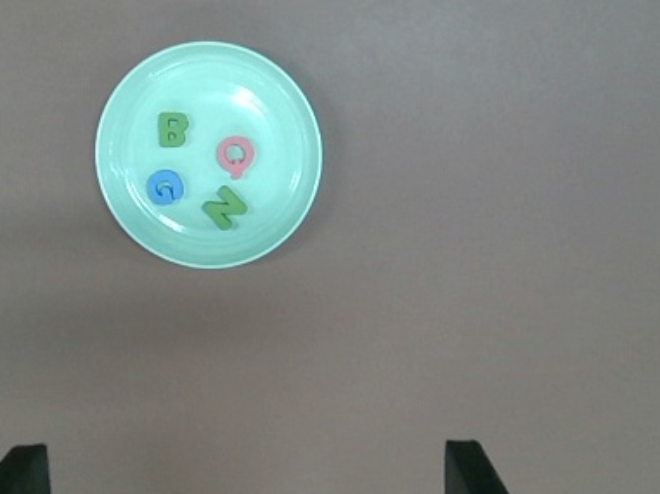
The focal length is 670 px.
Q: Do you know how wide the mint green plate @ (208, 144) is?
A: approx. 7.8 inches
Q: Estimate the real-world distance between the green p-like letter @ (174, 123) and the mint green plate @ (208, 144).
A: approx. 1.4 inches
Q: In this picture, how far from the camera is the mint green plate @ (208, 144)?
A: approx. 23.9 inches
